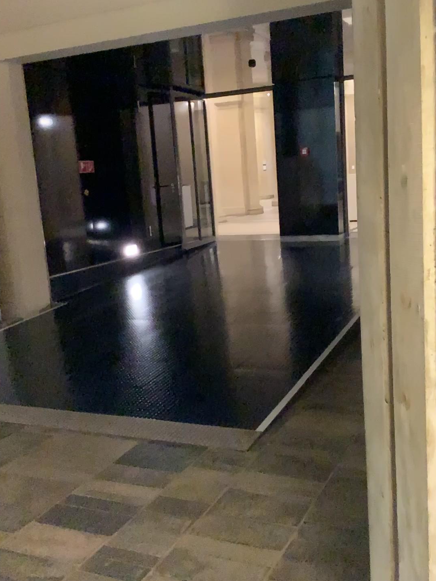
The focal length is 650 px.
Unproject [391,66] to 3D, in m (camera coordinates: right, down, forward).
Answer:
(0.37, -0.48, 1.38)

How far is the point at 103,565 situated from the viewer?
2668 millimetres

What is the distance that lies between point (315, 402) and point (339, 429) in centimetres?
49

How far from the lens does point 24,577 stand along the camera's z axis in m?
2.63

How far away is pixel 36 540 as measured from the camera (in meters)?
2.90

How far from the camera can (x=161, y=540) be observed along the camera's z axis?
281cm

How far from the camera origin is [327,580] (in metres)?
2.46

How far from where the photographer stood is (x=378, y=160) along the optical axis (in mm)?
1495

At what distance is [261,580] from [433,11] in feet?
6.85

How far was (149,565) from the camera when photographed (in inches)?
104

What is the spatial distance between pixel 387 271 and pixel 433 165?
31 cm

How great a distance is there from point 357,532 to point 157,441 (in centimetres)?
150

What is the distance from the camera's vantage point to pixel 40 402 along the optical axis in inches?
194

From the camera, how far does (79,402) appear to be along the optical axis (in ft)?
16.4

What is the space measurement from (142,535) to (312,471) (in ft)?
3.20

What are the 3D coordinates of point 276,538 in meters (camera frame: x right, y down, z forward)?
(0.25, 1.06, 2.77)

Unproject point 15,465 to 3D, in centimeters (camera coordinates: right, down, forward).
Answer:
(-115, 100, 373)

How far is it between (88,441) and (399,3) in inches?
129
